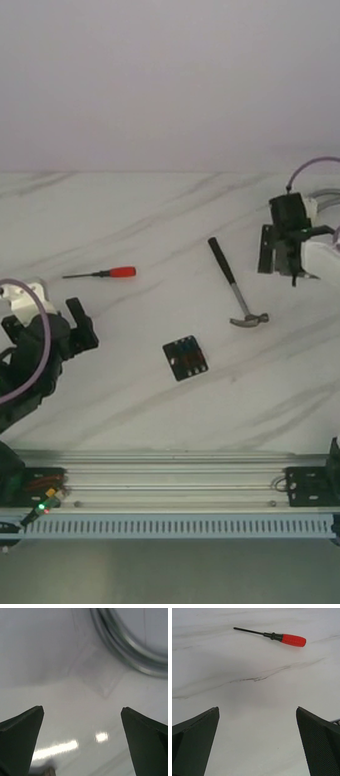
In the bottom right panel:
### In the approach direction, what's the distance between the fingertips and the red-handled screwdriver at 278,637?
roughly 0.211 m

### Align with the red-handled screwdriver at 278,637: left or right?
right

